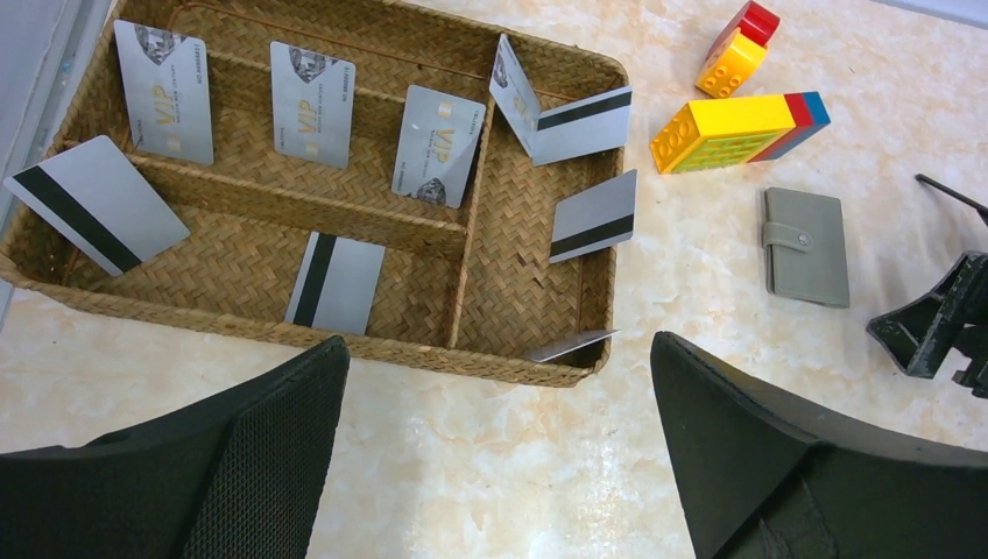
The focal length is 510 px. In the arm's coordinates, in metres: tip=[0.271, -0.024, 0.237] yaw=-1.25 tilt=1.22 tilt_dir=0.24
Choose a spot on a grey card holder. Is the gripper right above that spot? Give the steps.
Grey card holder: pixel (804, 220)
Going straight down, the gripper lands at: (435, 409)
Error right in the image ~ 0.322 m
Error up in the image ~ 0.169 m
Image right, in the arm's axes = (cos(yaw), sin(yaw)) = (cos(-1.25), sin(-1.25)) = (0.315, -0.949)
Image up, in the arm's axes = (-sin(yaw), cos(yaw)) = (0.949, 0.315)
Move = error right * image right + error up * image up = 0.322 * (0.315, -0.949) + 0.169 * (0.949, 0.315) = (0.262, -0.252) m
New position = tip + move = (0.271, -0.024) + (0.262, -0.252) = (0.533, -0.276) m
Distance to move = sqrt(0.262**2 + (-0.252)**2) = 0.364 m
Lined up (within 0.02 m)? 0.364 >= 0.02, so no
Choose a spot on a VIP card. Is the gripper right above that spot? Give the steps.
VIP card: pixel (162, 55)
Going straight down, the gripper lands at: (435, 409)
Error right in the image ~ -0.192 m
Error up in the image ~ 0.211 m
Image right, in the arm's axes = (cos(yaw), sin(yaw)) = (cos(-1.25), sin(-1.25)) = (0.315, -0.949)
Image up, in the arm's axes = (-sin(yaw), cos(yaw)) = (0.949, 0.315)
Move = error right * image right + error up * image up = -0.192 * (0.315, -0.949) + 0.211 * (0.949, 0.315) = (0.140, 0.249) m
New position = tip + move = (0.271, -0.024) + (0.140, 0.249) = (0.411, 0.225) m
Distance to move = sqrt(0.140**2 + 0.249**2) = 0.286 m
Lined up (within 0.02 m)? 0.286 >= 0.02, so no
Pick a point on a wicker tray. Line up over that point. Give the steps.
Wicker tray: pixel (492, 313)
Going straight down, the gripper lands at: (435, 409)
Error right in the image ~ 0.038 m
Error up in the image ~ 0.070 m
Image right, in the arm's axes = (cos(yaw), sin(yaw)) = (cos(-1.25), sin(-1.25)) = (0.315, -0.949)
Image up, in the arm's axes = (-sin(yaw), cos(yaw)) = (0.949, 0.315)
Move = error right * image right + error up * image up = 0.038 * (0.315, -0.949) + 0.070 * (0.949, 0.315) = (0.078, -0.014) m
New position = tip + move = (0.271, -0.024) + (0.078, -0.014) = (0.349, -0.038) m
Distance to move = sqrt(0.078**2 + (-0.014)**2) = 0.079 m
Lined up to begin with (within 0.02 m)? 0.079 >= 0.02, so no
